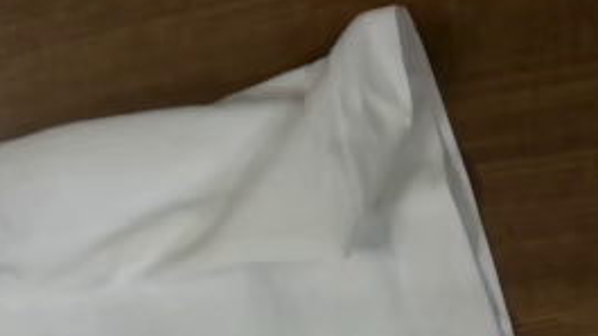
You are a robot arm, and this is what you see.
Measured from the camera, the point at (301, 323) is 24.7 cm away.
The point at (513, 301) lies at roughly 23.8 cm from the camera.
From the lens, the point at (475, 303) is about 23.9 cm away.
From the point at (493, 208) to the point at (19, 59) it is 17.7 cm.
